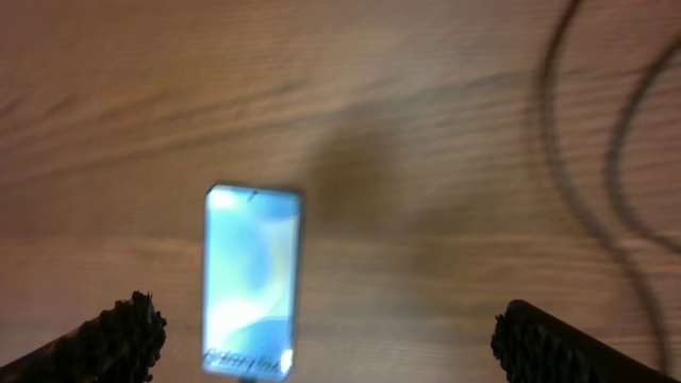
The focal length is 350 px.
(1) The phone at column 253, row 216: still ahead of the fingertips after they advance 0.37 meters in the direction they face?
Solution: No
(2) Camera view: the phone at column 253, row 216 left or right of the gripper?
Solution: Left
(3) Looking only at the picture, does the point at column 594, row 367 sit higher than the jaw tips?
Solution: No
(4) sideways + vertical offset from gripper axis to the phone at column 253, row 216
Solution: 0.065 meters to the left / 0.056 meters down
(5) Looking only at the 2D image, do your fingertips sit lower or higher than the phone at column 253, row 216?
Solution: Lower
